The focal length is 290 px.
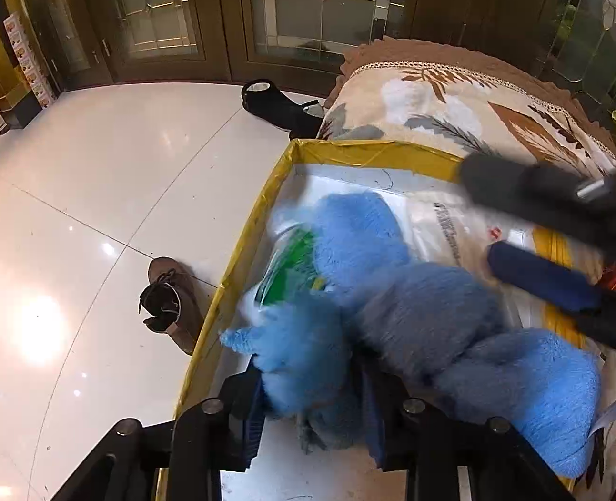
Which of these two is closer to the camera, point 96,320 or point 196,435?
point 196,435

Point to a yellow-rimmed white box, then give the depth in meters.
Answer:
[341,148], 0.175 meters

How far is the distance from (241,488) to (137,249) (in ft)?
2.268

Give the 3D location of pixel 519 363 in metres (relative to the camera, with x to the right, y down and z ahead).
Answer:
(0.077, 0.040, 0.081)

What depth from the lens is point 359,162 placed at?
0.587ft

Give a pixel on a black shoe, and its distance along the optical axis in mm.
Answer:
(275, 103), 830 mm

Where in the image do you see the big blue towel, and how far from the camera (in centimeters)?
(422, 306), 9.9 centimeters

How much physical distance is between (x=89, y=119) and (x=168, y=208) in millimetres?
952

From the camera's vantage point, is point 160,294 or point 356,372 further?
point 160,294

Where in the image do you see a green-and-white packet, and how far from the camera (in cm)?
(289, 268), 13.2 cm

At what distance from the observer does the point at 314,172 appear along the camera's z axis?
0.634 ft

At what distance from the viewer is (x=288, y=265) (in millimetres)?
133

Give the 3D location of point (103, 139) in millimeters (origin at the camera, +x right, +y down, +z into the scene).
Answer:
(-840, -477, 934)

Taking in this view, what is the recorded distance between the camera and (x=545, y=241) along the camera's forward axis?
151 mm

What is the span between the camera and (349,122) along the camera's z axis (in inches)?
9.71

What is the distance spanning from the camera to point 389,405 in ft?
0.243

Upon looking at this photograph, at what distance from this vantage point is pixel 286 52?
0.896 metres

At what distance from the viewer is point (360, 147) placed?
0.170 m

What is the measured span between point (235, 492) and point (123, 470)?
0.092m

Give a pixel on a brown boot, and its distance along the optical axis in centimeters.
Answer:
[170,306], 49.6 centimeters

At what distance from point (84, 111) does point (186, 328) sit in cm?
148.4

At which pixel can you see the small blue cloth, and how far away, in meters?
[303,358], 0.092 meters

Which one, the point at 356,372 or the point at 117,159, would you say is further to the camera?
the point at 117,159
